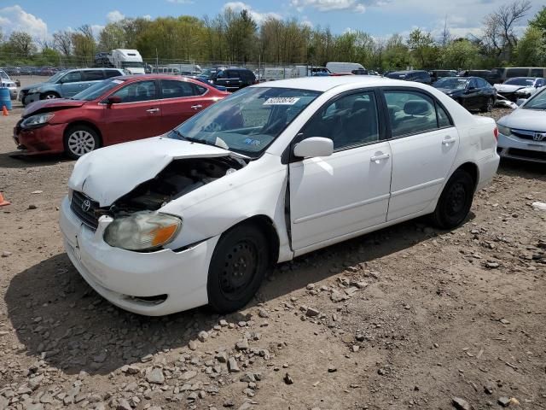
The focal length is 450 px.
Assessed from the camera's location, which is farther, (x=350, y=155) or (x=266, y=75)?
(x=266, y=75)

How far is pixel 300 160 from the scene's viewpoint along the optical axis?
138 inches

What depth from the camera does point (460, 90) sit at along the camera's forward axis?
17094mm

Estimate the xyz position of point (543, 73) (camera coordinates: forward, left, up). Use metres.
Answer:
(32.00, -19.11, 9.30)

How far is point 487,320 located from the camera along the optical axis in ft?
11.0

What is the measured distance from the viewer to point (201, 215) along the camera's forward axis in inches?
117

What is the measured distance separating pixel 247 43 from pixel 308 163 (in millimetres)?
67037

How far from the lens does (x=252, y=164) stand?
3.35 meters

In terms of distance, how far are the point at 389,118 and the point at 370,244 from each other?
1.29 metres

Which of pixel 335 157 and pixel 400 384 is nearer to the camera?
pixel 400 384

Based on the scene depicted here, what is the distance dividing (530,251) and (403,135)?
5.86ft

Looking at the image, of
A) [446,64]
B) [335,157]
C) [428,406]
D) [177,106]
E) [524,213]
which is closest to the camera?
[428,406]

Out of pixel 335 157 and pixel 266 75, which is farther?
pixel 266 75

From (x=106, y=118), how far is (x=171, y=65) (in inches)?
1294

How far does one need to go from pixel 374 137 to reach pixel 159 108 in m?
5.91

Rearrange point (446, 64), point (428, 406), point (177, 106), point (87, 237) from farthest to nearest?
point (446, 64), point (177, 106), point (87, 237), point (428, 406)

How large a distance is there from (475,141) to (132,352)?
402cm

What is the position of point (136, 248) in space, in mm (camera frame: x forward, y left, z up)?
(2867, 860, -272)

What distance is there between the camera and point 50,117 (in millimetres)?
8109

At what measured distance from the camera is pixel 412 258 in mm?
4371

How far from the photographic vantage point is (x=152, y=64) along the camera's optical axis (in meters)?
39.7

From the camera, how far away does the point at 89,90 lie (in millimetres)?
9109

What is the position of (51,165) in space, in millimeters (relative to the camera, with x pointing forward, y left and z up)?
(8109, 3959, 709)
